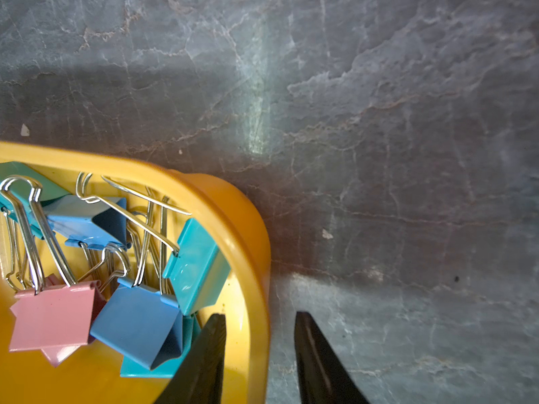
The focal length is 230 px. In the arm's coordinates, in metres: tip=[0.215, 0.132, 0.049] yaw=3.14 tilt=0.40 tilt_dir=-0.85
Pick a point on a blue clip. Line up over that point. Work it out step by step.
Blue clip: pixel (197, 271)
Spot straight below the gripper: (277, 279)
Offset right in the image ≈ -0.035 m
Offset up in the image ≈ 0.014 m
Image right, in the arm's axes = (cos(yaw), sin(yaw)) = (cos(3.14), sin(3.14)) = (-1.000, 0.002)
Image up, in the arm's axes = (-sin(yaw), cos(yaw)) = (-0.002, -1.000)
Move = offset right × image right + offset up × image up = -0.035 × (-1.000, 0.002) + 0.014 × (-0.002, -1.000) = (0.035, -0.014) m
Target = tip + move = (0.215, 0.132) + (0.035, -0.014) = (0.250, 0.118) m
Distance to move = √(0.035² + (-0.014)²) = 0.038 m
Already lined up (within 0.02 m)? 0.038 ≥ 0.02, so no
